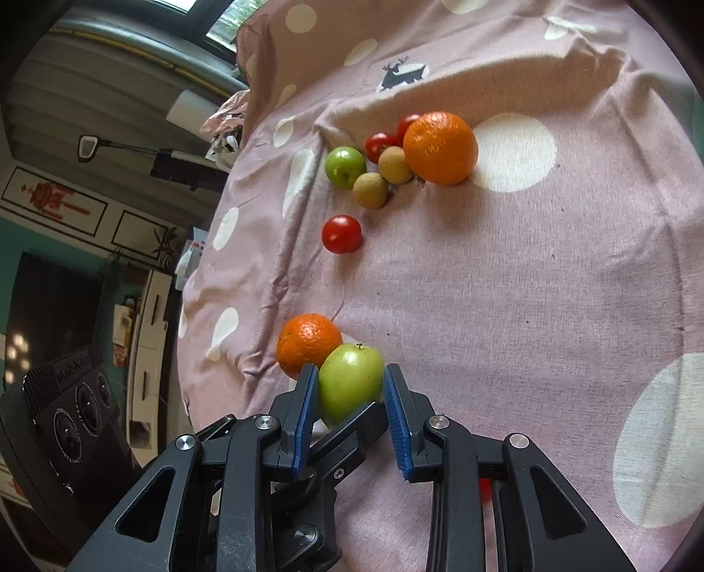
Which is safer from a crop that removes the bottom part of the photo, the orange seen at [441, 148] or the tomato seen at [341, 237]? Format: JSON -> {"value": "the orange"}
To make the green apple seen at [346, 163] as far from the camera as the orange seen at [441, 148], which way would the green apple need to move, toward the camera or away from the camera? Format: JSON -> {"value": "toward the camera"}
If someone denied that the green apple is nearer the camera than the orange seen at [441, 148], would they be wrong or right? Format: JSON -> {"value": "right"}
